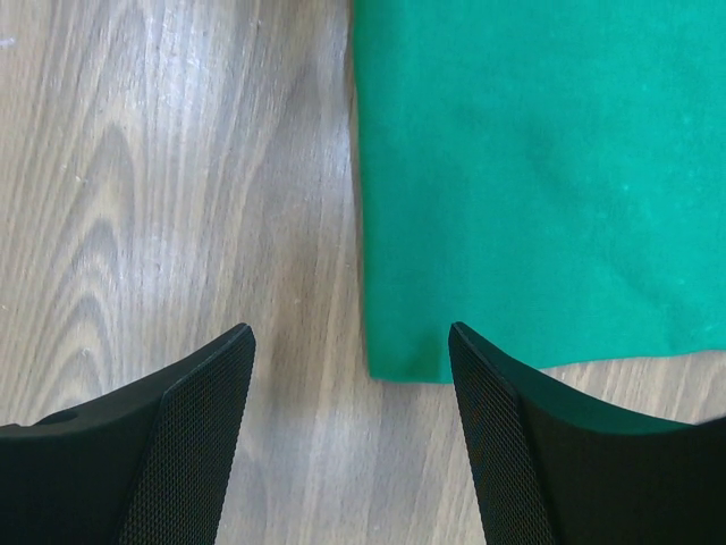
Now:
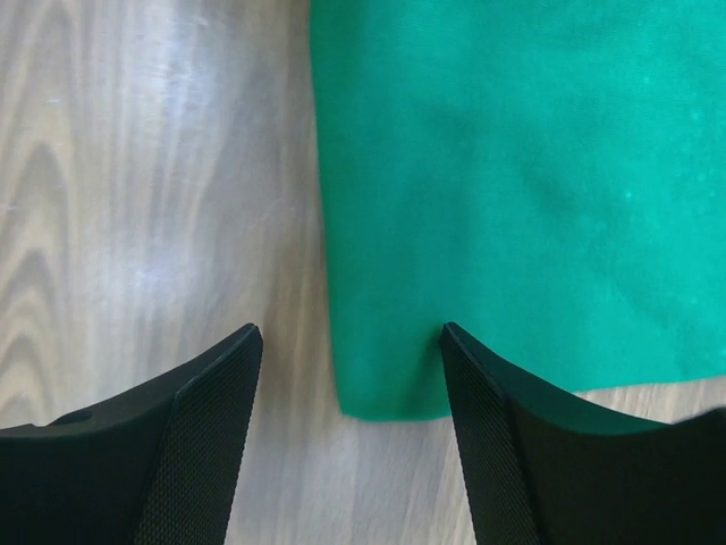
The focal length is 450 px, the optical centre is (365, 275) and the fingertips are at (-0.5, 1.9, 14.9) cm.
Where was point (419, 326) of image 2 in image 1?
[446, 297]
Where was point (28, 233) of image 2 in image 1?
[98, 204]
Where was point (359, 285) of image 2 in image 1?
[391, 259]
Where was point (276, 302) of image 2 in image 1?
[314, 274]
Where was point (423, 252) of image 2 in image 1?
[450, 232]
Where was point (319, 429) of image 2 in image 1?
[348, 390]
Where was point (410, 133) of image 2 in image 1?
[440, 126]
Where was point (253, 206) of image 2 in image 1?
[298, 187]
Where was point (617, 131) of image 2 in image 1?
[618, 131]
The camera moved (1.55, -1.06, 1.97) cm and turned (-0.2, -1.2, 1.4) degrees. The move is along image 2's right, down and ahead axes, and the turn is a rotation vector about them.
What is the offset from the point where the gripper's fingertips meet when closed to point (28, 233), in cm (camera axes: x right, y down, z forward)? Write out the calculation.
In image 1: (98, 204)
Lens distortion: small
Without the rotation = (98, 204) rotated by (0.2, 1.2, -1.4) degrees = (109, 210)
Disparity in x = 109 - 28 = 81 px
Pixels from centre = 109 - 365 = -256 px
Depth = (focal length * move right - pixels from centre * move ahead) / disparity = (450 * 1.55 - (-256) * 1.97) / 81 = (697.5 - (-504.32)) / 81 = 1201.82 / 81 = 14.8 cm
Right of the camera = (x - centre x) * depth / focal length = (28 - 365) * 14.8 / 450 = -11.1 cm
Down from the camera = (y - centre y) * depth / focal length = (233 - 275) * 14.8 / 450 = -1.4 cm
Offset = (right, down, depth) - fingertips = (-11.1, -1.4, 14.8) - (-0.5, 1.9, 14.9) = (-10.6, -3.3, -0.1) cm
Between the fingers? no
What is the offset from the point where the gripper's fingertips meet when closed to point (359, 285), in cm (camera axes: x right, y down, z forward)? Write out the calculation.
In image 1: (391, 259)
Lens distortion: small
Without the rotation = (391, 259) rotated by (0.2, 1.2, -1.4) degrees = (400, 257)
Disparity in x = 400 - 359 = 41 px
Pixels from centre = 400 - 365 = 35 px
Depth = (focal length * move right - pixels from centre * move ahead) / disparity = (450 * 1.55 - 35 * 1.97) / 41 = (697.5 - 68.95) / 41 = 628.55 / 41 = 15.3 cm
Right of the camera = (x - centre x) * depth / focal length = (359 - 365) * 15.3 / 450 = -0.2 cm
Down from the camera = (y - centre y) * depth / focal length = (285 - 275) * 15.3 / 450 = 0.3 cm
Offset = (right, down, depth) - fingertips = (-0.2, 0.3, 15.3) - (-0.5, 1.9, 14.9) = (0.3, -1.6, 0.4) cm
Between the fingers? maybe
